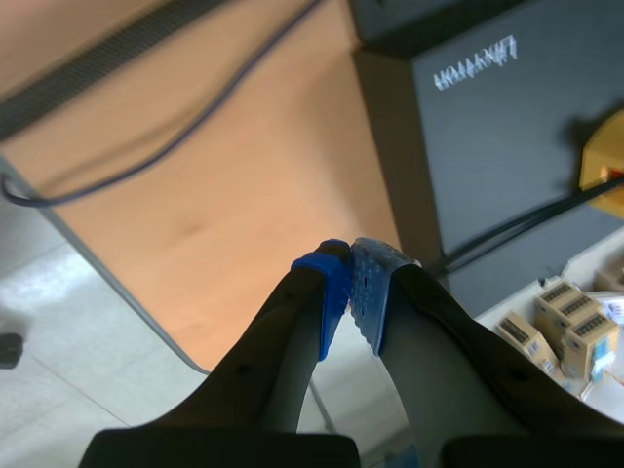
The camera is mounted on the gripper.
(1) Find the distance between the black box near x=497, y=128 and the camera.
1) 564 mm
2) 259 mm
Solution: 2)
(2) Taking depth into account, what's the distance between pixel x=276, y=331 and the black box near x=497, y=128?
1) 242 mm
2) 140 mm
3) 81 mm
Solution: 1)
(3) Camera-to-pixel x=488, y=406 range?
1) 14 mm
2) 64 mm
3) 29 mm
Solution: 2)
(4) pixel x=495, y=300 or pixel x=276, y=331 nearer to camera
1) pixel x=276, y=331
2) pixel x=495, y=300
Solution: 1)
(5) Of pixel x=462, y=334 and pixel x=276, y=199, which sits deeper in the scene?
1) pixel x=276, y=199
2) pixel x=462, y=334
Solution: 1)
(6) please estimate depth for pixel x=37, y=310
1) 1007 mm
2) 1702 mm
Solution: 1)
